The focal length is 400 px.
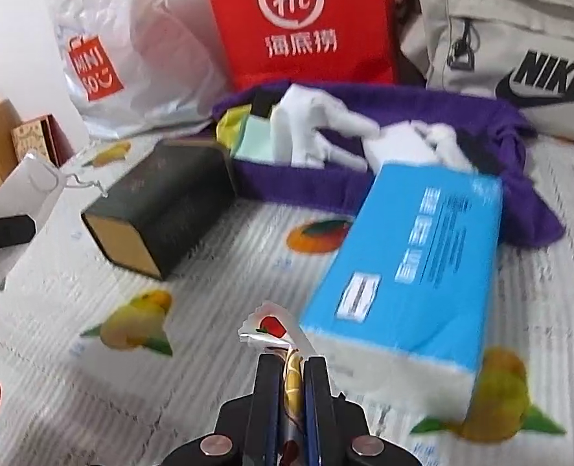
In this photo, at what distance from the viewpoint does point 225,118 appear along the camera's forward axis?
44.0 centimetres

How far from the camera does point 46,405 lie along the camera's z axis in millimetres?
230

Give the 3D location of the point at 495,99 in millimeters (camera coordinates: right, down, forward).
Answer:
(235, -156, 393)

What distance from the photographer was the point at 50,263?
1.207 feet

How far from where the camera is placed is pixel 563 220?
28.0cm

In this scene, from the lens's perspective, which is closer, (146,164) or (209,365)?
(209,365)

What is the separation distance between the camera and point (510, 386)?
0.619 feet

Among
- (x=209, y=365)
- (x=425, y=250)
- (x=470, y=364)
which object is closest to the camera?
(x=470, y=364)

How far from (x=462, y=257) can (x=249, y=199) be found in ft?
0.75

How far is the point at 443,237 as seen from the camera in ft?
0.68

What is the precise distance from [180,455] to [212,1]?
1.816 feet

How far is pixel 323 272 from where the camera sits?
0.950ft

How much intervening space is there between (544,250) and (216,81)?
0.49 m

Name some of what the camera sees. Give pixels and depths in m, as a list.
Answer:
- blue tissue pack [403, 271]: 0.194 m
- small crumpled fruit-print wrapper [267, 331]: 0.139 m

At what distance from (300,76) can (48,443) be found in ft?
1.65

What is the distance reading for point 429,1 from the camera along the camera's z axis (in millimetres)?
396

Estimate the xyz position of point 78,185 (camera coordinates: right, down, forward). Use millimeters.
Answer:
(-291, -71, 501)

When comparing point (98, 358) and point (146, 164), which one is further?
point (146, 164)
